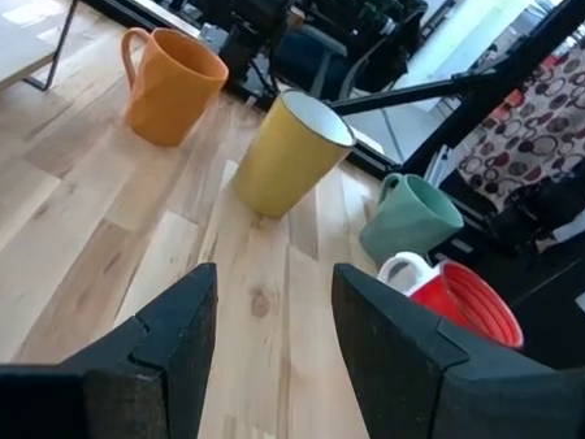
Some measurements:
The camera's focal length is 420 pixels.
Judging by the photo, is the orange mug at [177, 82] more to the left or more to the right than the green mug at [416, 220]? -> left
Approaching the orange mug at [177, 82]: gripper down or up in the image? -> up
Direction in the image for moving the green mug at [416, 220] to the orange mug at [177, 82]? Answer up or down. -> up
